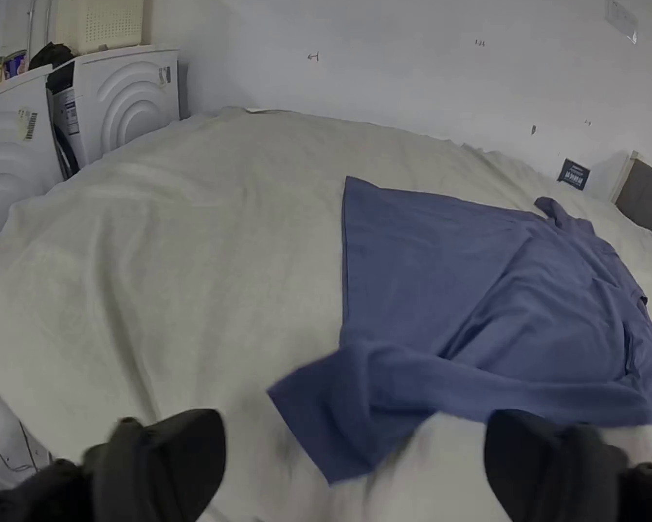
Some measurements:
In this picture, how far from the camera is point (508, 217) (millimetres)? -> 439
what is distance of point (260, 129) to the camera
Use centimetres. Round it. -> 74
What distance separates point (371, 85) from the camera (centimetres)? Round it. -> 99
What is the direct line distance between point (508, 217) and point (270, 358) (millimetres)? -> 475
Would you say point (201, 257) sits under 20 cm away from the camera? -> nope
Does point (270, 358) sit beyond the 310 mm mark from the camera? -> nope
